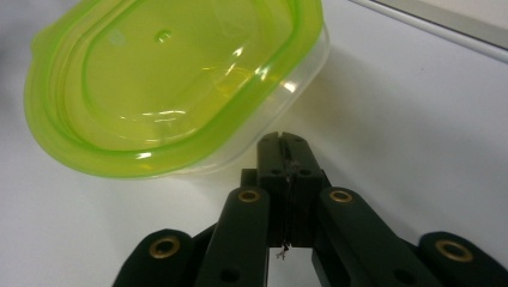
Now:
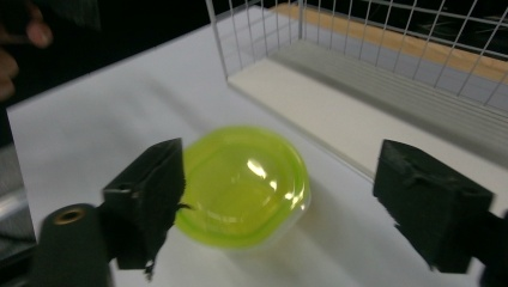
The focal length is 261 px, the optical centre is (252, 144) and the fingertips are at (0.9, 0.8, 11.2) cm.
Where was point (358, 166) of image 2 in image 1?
[419, 9]
